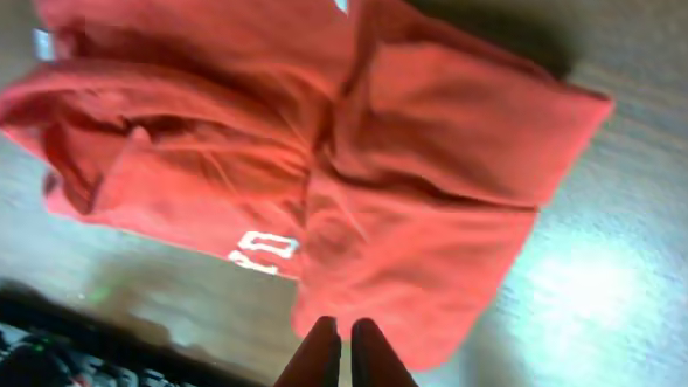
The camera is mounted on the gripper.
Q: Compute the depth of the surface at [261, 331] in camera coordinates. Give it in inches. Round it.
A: approx. 13 inches
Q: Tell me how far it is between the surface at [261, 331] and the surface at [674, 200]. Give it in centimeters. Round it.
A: approx. 32 centimeters
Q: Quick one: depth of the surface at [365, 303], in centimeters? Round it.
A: approx. 24 centimeters
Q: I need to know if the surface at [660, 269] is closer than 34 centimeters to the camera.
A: yes
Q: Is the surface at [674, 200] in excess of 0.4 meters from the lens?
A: no
